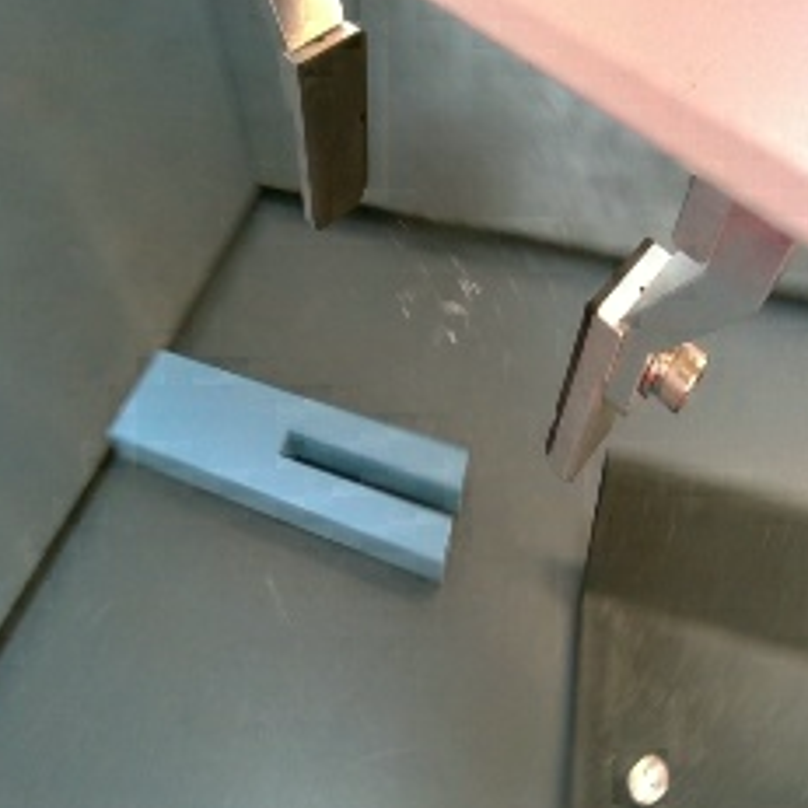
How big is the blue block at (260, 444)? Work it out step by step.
Physical size ≈ 14.7 cm
Edges: (131, 395), (448, 515)
Apparent size = √((448 - 131)² + (515 - 395)²) = 339 px
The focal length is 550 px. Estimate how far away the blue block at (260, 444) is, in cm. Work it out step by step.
Depth = focal length × physical size / apparent size = 550 × 14.7 / 339 = 23.8 cm
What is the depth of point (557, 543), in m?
0.221
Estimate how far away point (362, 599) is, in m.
0.212
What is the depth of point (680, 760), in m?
0.175
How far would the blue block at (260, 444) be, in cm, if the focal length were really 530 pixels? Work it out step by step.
Depth = focal length × physical size / apparent size = 530 × 14.7 / 339 = 23.0 cm
